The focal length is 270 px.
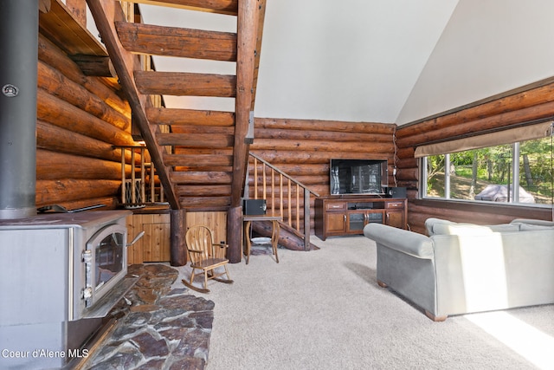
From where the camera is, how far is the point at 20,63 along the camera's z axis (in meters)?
1.57

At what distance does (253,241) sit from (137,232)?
1683 mm

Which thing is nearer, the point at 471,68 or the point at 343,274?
the point at 343,274

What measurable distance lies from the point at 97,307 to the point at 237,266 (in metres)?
2.21

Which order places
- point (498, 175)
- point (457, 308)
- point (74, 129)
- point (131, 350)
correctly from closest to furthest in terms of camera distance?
point (131, 350) < point (457, 308) < point (74, 129) < point (498, 175)

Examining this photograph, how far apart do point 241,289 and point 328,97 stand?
4.29 meters

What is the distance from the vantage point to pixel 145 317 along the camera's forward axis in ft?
7.76

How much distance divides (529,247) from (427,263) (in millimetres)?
1045

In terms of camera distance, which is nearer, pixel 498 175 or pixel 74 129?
pixel 74 129

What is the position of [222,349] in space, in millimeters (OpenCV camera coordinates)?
(-380, 1155, 1925)

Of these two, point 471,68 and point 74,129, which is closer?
point 74,129

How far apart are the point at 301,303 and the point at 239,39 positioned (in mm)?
2330

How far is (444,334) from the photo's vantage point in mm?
2115

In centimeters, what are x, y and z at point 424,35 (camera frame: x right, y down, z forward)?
(270, -272, 501)

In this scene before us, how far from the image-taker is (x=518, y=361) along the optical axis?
1.78 meters

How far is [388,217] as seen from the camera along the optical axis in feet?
18.6

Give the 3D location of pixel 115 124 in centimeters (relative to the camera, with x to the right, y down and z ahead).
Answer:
(-230, -86, 391)

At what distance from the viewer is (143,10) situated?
4.09 meters

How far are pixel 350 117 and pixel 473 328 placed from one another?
15.8ft

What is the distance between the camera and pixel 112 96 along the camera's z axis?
374 cm

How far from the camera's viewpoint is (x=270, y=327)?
222cm

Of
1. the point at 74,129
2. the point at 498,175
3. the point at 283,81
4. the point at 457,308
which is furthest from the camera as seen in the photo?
the point at 283,81

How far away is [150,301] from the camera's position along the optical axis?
2684mm
